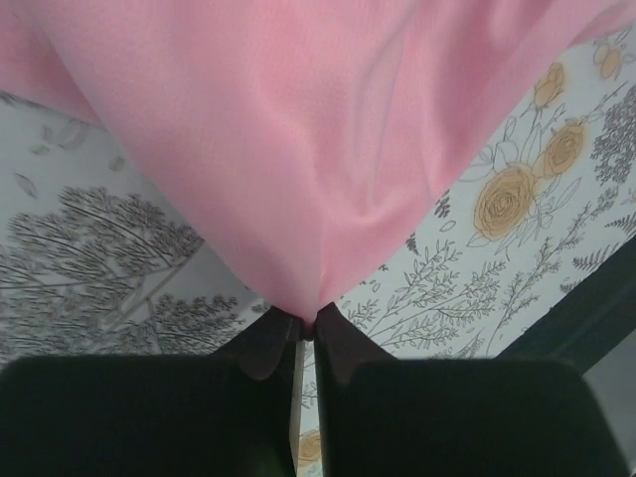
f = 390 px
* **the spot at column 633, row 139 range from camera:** 21.8 cm
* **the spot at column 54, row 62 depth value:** 10.0 cm
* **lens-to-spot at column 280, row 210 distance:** 12.6 cm
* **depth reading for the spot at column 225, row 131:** 11.2 cm
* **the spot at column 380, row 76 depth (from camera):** 13.1 cm
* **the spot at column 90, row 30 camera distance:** 9.1 cm
